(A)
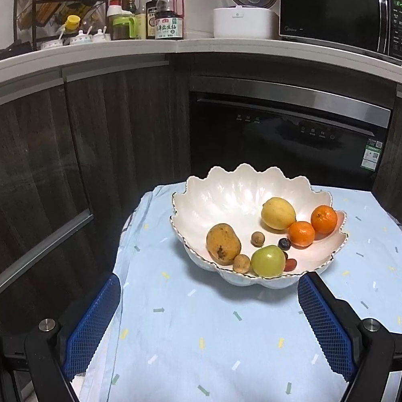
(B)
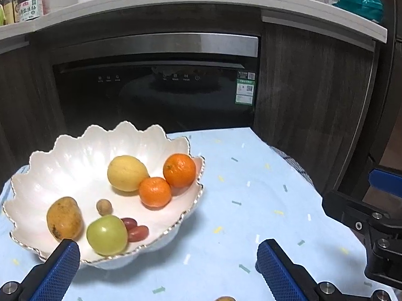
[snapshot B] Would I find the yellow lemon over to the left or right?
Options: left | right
left

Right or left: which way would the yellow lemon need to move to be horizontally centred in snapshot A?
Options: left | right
left

